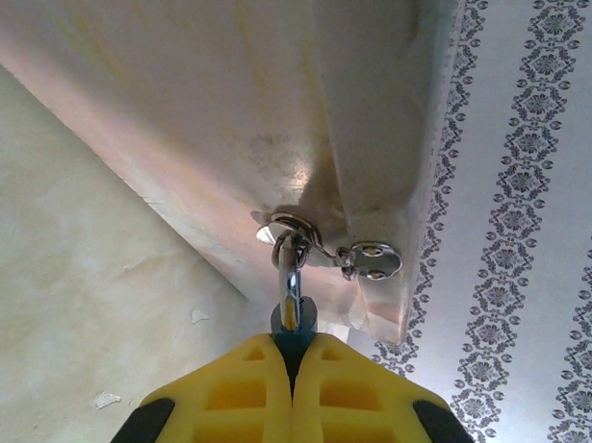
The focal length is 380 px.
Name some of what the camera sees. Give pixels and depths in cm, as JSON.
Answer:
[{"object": "padlock", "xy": [292, 297], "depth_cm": 9.4}, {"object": "tin", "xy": [228, 83], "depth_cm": 6.5}]

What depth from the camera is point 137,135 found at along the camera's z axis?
92 millimetres

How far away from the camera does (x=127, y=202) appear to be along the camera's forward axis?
12.0 centimetres

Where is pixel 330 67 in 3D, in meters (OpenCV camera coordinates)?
(0.005, -0.022, 0.054)

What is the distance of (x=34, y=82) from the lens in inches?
3.21

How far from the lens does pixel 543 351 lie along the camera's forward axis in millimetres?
561

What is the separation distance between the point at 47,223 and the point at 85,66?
0.145 feet

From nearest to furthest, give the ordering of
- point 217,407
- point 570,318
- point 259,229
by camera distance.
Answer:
point 217,407 < point 259,229 < point 570,318

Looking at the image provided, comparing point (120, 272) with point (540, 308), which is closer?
point (120, 272)

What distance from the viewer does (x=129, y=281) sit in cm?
12.7

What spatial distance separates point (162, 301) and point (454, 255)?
0.552 metres

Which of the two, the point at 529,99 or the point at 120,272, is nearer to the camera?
the point at 120,272

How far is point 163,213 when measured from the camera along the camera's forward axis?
0.433ft

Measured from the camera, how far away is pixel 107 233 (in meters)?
0.115

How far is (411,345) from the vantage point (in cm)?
62.3

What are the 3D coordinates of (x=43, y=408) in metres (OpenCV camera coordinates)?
(-0.072, 0.053, 0.105)

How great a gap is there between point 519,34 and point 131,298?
68.6 centimetres

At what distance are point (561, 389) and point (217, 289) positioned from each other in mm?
599
